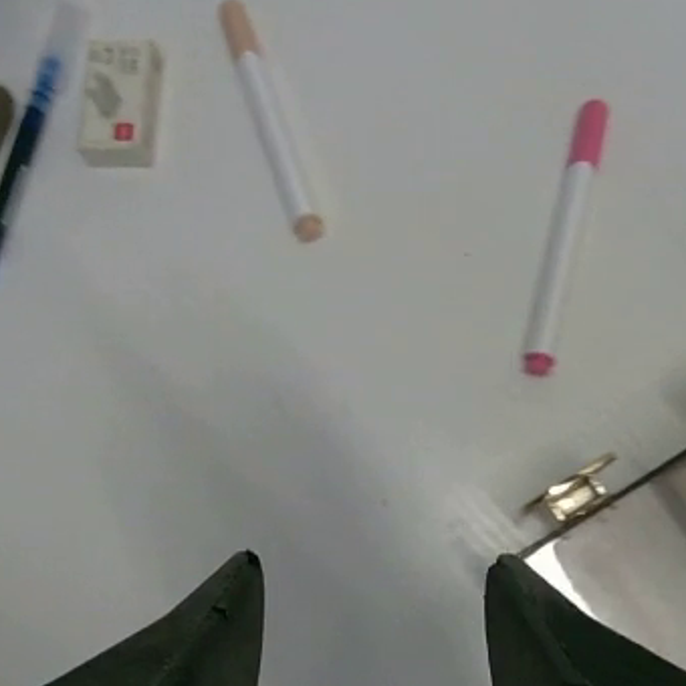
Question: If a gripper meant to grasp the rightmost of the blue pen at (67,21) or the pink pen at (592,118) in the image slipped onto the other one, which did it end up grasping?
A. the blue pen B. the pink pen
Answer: A.

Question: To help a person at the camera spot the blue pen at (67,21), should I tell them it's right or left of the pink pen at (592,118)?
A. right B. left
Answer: B.

